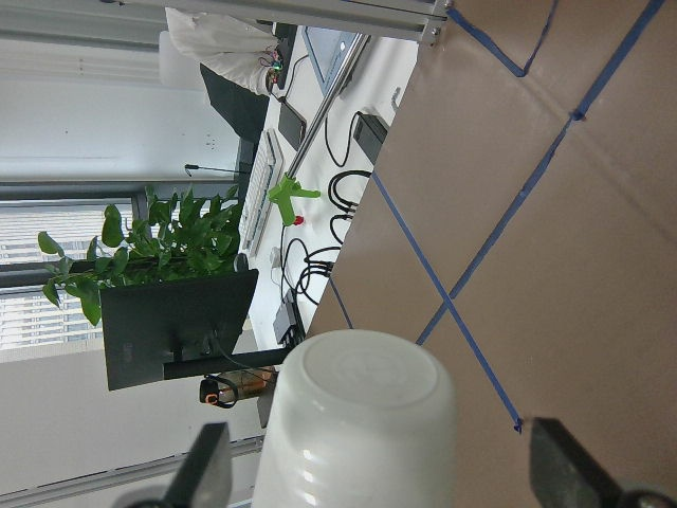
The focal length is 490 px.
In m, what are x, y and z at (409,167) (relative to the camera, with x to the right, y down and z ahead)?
(0.089, -0.111, 0.633)

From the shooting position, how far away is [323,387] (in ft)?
0.524

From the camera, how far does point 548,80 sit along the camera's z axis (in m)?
0.432

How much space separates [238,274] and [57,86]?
2931mm

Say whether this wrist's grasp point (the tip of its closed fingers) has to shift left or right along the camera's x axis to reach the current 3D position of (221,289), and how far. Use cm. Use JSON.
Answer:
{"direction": "left", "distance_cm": 27.0}

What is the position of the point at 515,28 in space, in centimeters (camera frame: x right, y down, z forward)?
(16.4, -21.2, 46.0)

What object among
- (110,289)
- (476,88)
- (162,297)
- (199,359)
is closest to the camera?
(476,88)

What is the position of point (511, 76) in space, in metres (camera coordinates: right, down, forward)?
(0.163, -0.170, 0.470)

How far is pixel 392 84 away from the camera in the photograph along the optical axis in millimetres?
787

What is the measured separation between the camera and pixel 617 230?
1.262 feet

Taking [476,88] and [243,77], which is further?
[243,77]

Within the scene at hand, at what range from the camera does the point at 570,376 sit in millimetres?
434

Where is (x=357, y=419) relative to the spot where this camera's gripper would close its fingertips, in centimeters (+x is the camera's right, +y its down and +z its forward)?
(-0.7, -0.7, -0.9)

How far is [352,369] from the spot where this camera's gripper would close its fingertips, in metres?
0.021

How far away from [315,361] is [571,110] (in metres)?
0.354

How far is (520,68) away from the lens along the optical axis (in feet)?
1.504

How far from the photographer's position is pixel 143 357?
3.861 ft

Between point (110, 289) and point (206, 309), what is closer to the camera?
point (110, 289)

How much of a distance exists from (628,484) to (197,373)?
97.5 centimetres

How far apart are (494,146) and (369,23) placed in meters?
0.181

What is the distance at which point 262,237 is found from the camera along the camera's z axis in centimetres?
148.9

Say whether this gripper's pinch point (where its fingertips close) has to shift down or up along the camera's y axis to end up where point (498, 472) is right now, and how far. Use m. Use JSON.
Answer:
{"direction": "down", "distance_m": 0.177}

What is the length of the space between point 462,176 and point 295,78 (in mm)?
729

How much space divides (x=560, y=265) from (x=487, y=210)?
10.4 cm

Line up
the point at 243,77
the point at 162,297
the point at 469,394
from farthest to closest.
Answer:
the point at 243,77 → the point at 162,297 → the point at 469,394

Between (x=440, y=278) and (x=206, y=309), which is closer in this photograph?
(x=440, y=278)

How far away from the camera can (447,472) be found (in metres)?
0.164
